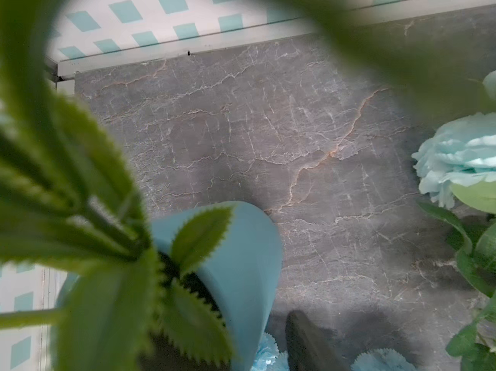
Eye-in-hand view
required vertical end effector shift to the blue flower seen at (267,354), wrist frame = Down: 15 centimeters
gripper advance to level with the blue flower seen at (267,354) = 8 centimeters
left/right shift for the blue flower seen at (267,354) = Right: 5 centimeters
